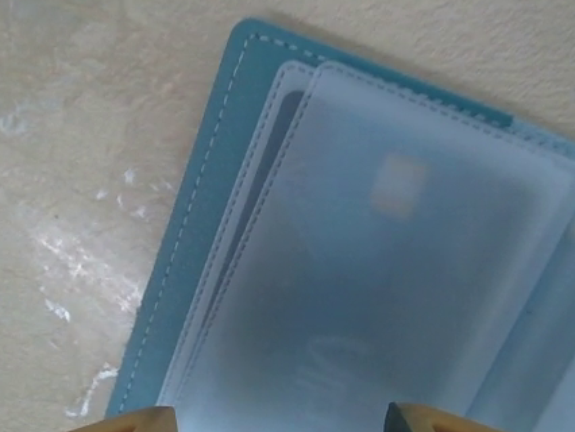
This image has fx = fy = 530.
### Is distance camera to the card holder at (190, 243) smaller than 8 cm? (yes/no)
No

